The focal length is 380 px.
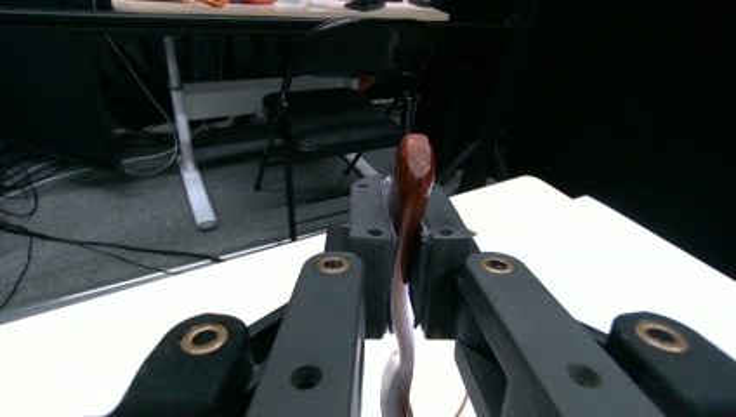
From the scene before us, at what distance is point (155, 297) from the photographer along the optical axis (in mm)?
366

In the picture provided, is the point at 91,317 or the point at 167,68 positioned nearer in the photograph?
the point at 91,317

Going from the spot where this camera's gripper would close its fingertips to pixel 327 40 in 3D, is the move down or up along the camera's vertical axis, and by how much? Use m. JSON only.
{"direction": "up", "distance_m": 0.398}

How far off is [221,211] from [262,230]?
0.197 m

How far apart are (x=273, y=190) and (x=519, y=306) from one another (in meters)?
1.575

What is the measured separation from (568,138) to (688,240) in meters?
0.426

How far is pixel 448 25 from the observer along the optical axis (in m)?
1.100

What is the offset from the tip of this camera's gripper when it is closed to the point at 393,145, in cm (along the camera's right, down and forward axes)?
(7.2, -20.9, 111.8)

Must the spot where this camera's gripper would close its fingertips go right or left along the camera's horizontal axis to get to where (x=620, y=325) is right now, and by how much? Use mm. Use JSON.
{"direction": "right", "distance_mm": 31}

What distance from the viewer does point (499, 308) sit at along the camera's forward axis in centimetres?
6.3

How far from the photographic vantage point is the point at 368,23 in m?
0.899

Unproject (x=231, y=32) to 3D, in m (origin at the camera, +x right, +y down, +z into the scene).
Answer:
(-0.313, -0.405, 0.859)

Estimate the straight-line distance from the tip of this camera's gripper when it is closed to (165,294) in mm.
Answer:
343

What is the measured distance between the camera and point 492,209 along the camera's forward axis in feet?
1.856

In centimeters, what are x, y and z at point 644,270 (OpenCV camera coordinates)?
(34.7, 7.7, 46.9)

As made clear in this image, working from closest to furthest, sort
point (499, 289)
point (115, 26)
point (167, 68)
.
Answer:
point (499, 289) < point (115, 26) < point (167, 68)

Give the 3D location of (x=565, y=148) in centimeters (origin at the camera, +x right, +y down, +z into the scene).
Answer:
(63.1, -19.3, 120.2)

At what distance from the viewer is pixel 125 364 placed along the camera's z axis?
31.1 centimetres

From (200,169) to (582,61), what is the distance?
1.474 metres

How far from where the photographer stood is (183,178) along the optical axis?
1509 millimetres

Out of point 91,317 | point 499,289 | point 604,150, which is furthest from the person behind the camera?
point 604,150

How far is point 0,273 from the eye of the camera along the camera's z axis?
3.559 feet

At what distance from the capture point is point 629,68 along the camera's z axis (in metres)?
0.982

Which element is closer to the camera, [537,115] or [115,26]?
[115,26]

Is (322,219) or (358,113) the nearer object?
(358,113)

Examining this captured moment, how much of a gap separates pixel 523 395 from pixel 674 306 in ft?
1.638

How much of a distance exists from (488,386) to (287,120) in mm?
1088
